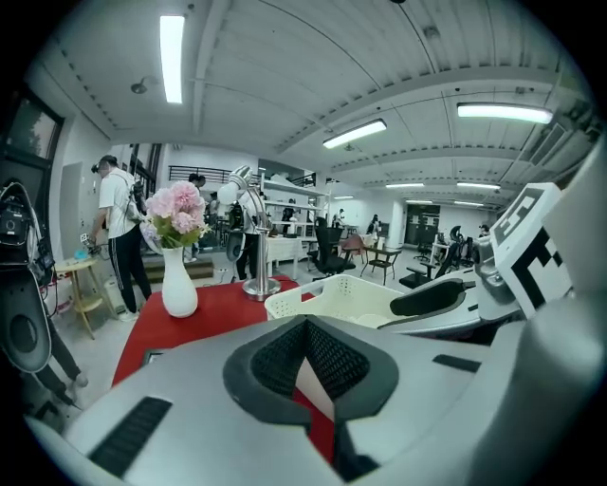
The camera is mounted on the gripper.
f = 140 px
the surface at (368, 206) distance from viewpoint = 4.95 meters
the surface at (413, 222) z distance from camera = 4.86 meters
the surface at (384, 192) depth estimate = 4.77 meters
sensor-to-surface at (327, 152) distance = 3.12 meters
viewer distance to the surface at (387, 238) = 4.85 meters
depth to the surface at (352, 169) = 3.61 meters
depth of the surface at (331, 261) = 2.12 meters
